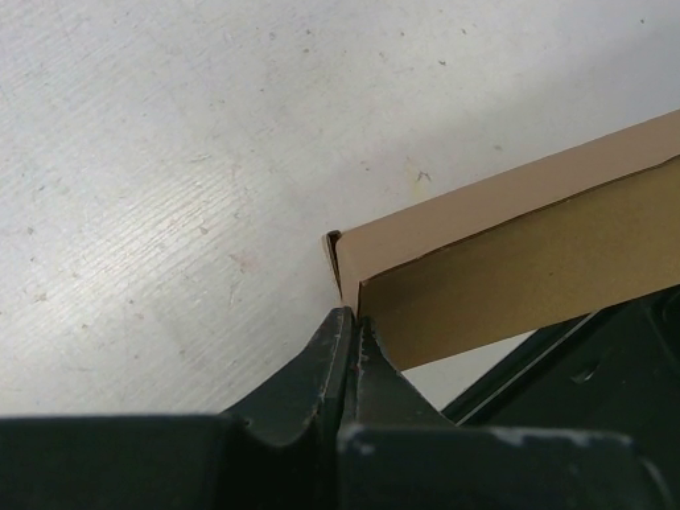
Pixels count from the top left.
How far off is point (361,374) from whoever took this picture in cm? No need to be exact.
10 centimetres
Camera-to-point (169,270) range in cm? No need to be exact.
25 centimetres
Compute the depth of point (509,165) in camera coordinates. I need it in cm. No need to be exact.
28 centimetres
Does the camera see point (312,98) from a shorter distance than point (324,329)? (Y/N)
N
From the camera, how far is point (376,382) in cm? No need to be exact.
9 centimetres
